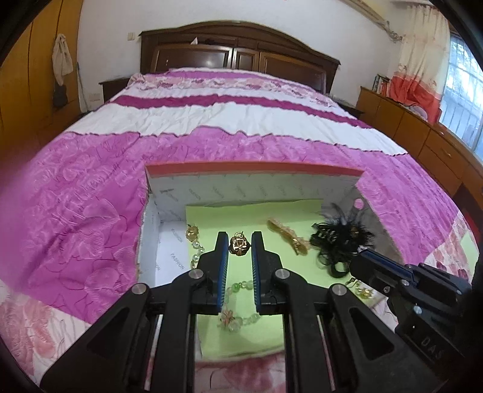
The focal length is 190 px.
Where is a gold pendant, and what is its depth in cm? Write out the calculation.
Location: (239, 245)
Edge pixels: (232, 236), (244, 255)
Apparent span = √((244 - 232)² + (255 - 236)²) = 22 px
True span ≈ 1.5 cm
Depth = focal length · true span / apparent span = 190 · 1.5 / 22 = 13.0 cm
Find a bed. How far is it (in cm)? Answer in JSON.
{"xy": [229, 121], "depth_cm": 47.1}
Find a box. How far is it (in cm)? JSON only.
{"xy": [254, 173], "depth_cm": 19.3}
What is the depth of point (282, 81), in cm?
129.8
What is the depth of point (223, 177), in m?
0.189
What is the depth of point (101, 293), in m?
0.131
